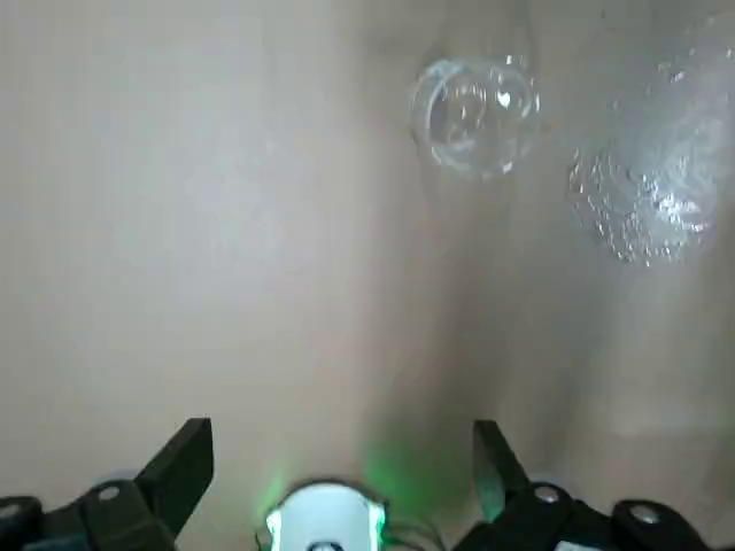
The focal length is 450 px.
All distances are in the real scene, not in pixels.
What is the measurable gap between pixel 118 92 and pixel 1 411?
46.2 centimetres

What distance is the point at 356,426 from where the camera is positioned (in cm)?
65.4

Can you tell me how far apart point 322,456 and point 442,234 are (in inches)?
15.32

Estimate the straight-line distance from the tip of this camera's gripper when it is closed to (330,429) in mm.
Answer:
526

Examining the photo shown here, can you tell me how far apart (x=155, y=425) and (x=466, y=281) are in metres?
0.472

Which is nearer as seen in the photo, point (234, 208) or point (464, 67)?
point (464, 67)

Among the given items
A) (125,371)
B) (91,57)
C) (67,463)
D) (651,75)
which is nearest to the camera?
(91,57)

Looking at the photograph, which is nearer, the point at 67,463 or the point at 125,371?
the point at 125,371

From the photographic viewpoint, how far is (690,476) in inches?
30.47

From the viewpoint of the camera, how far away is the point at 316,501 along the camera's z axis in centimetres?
67.4

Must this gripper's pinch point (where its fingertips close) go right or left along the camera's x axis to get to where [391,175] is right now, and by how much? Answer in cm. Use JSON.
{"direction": "right", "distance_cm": 3.2}

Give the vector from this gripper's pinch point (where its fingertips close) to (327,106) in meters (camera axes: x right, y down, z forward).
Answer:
(-0.033, -0.227, 0.290)

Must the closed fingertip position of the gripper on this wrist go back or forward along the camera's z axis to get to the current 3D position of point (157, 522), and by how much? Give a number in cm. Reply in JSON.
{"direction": "back", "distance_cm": 7.5}

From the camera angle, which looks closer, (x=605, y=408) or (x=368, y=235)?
(x=368, y=235)

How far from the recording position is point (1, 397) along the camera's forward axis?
57.8cm

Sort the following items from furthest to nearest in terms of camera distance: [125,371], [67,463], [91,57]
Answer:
[67,463] → [125,371] → [91,57]

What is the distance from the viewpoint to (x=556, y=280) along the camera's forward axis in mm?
565

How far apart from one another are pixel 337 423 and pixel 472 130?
0.436 metres

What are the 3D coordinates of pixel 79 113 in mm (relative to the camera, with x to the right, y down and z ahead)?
(-282, -165, 430)

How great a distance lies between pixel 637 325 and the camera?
0.609 metres

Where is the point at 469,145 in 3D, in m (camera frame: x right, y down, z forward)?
(0.107, -0.146, 0.476)

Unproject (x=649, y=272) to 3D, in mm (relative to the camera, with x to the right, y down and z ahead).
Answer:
(361, -12, 570)

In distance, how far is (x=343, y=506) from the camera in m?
0.676

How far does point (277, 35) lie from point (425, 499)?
706 mm

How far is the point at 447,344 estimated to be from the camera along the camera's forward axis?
1.962 ft

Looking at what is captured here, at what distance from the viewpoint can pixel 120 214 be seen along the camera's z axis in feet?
1.573

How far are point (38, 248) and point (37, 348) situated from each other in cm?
14.1
